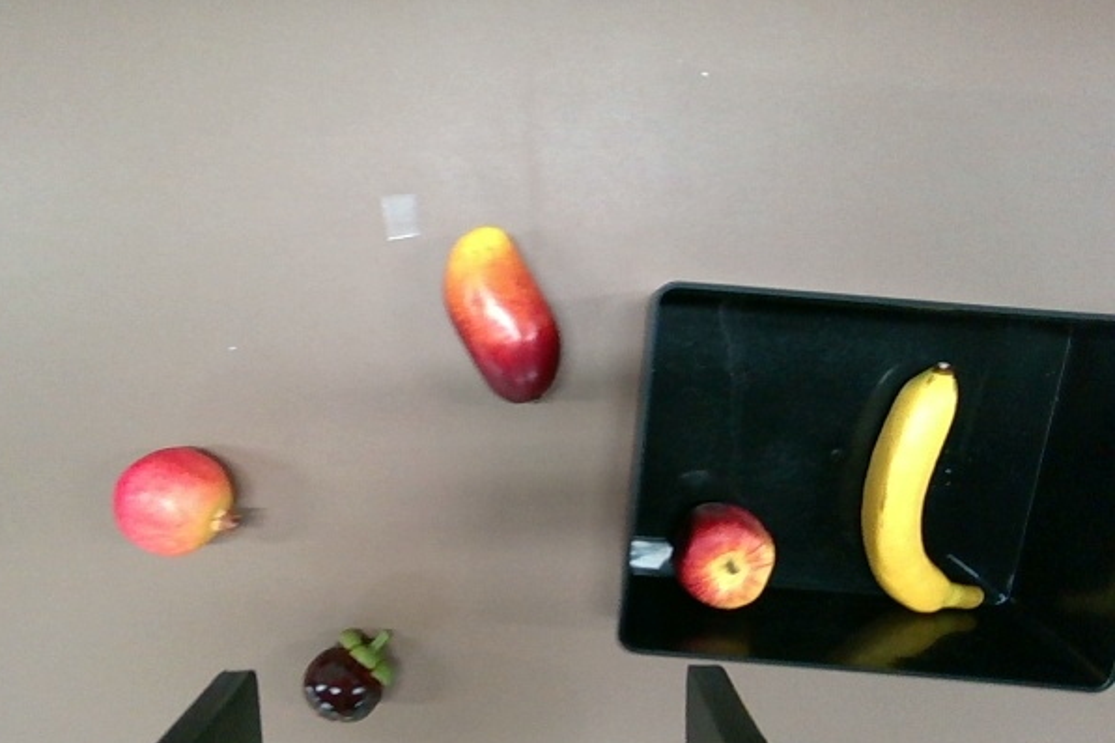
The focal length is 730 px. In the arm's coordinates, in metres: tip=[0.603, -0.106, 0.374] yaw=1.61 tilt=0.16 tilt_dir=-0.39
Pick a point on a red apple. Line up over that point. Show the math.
Red apple: pixel (723, 560)
Going straight down, the gripper lands at: (540, 389)
Gap right in the picture ≈ 0.125 m
Gap up in the picture ≈ -0.116 m
Picture right, in the arm's axes = (cos(yaw), sin(yaw)) = (cos(1.61), sin(1.61)) = (-0.039, 0.999)
Picture up, in the arm's axes = (-sin(yaw), cos(yaw)) = (-0.999, -0.039)
Move = gap right · picture right + gap up · picture up = 0.125 · (-0.039, 0.999) + (-0.116) · (-0.999, -0.039) = (0.111, 0.129) m
Goal = tip + move = (0.603, -0.106) + (0.111, 0.129) = (0.714, 0.023) m
Distance to move = √(0.111² + 0.129²) = 0.170 m
Already lined up (within 0.02 m)? 0.170 ≥ 0.02, so no
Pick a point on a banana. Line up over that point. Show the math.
Banana: pixel (921, 413)
Going straight down, the gripper lands at: (540, 389)
Gap right in the picture ≈ 0.260 m
Gap up in the picture ≈ -0.019 m
Picture right, in the arm's axes = (cos(yaw), sin(yaw)) = (cos(1.61), sin(1.61)) = (-0.039, 0.999)
Picture up, in the arm's axes = (-sin(yaw), cos(yaw)) = (-0.999, -0.039)
Move = gap right · picture right + gap up · picture up = 0.260 · (-0.039, 0.999) + (-0.019) · (-0.999, -0.039) = (0.009, 0.260) m
Goal = tip + move = (0.603, -0.106) + (0.009, 0.260) = (0.612, 0.154) m
Distance to move = √(0.009² + 0.260²) = 0.260 m
Already lined up (within 0.02 m)? 0.260 ≥ 0.02, so no
